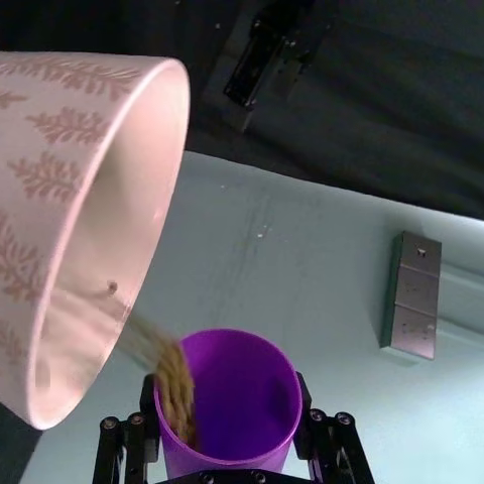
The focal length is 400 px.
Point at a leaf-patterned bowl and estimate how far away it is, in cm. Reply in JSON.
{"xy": [5, 193], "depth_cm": 8.9}
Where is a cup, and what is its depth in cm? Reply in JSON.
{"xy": [228, 398], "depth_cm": 16.6}
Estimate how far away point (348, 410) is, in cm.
72.2
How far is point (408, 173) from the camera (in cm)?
84.0
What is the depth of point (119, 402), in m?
0.693
